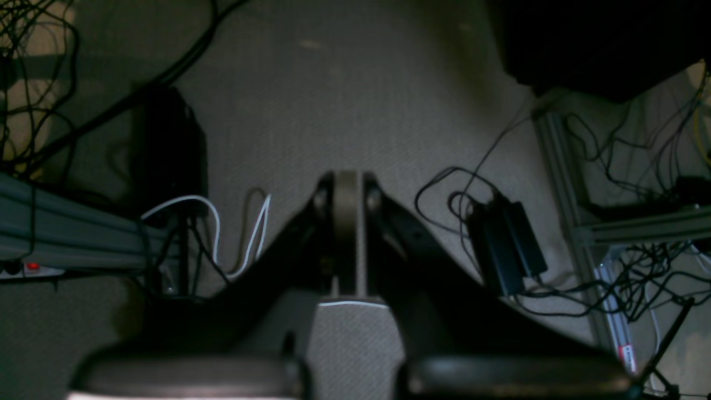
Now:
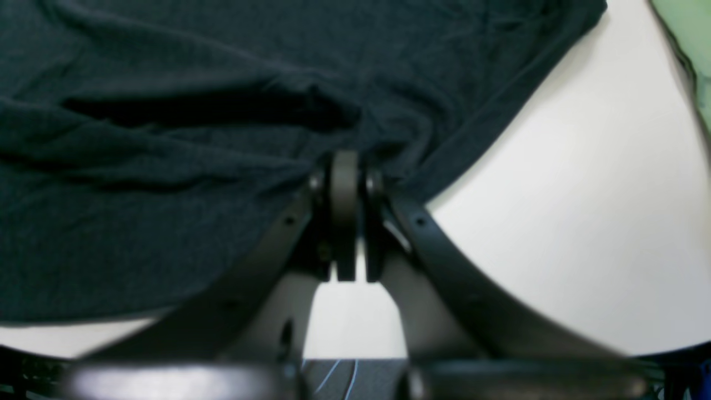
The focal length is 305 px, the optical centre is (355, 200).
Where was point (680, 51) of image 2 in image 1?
out of view
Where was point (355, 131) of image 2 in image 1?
out of view
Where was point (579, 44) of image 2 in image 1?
out of view
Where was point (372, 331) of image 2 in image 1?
out of view
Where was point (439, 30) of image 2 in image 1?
out of view
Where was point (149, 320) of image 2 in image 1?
out of view
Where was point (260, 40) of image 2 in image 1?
out of view
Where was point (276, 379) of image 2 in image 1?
on the gripper
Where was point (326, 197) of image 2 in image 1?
on the gripper
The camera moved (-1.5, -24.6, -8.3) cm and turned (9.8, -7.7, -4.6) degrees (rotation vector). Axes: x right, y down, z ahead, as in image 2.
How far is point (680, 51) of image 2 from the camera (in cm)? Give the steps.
Same point in image 1: out of view, so can't triangulate
Depth by eye ~ 24.3 cm
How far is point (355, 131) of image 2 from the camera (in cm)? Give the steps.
Same point in image 1: out of view, so can't triangulate
Depth by eye ~ 17.6 cm
